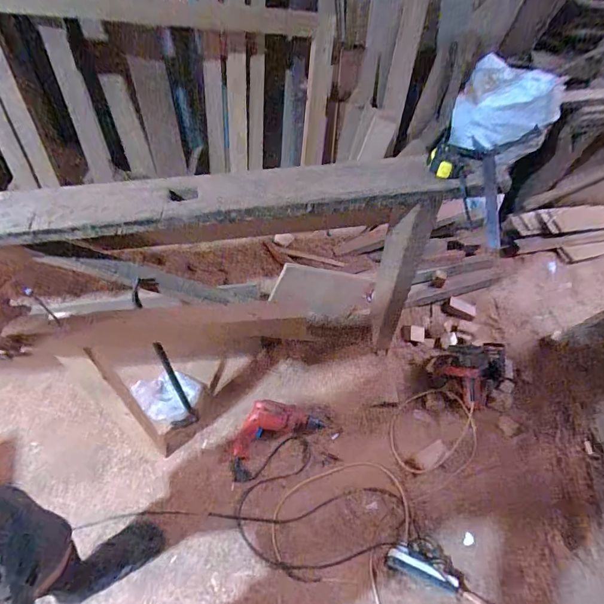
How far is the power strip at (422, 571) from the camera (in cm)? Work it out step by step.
Edges: (387, 553), (459, 581)
Physical size ≈ 23.5 cm
Size in the image = √((459 - 387)² + (581 - 553)²) = 77 px
Focal length ≈ 400 px
Depth = focal length × physical size / size in the image = 400 × 23.5 / 77 = 122.1 cm
